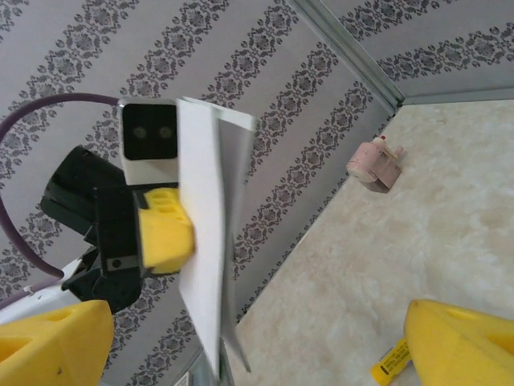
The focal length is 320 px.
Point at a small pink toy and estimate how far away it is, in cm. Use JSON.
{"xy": [373, 164], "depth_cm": 58.0}
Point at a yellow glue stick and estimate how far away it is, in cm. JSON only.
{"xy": [395, 361], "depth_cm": 38.5}
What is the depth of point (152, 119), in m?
0.225
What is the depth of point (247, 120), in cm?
10.9
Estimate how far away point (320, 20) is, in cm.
70.1
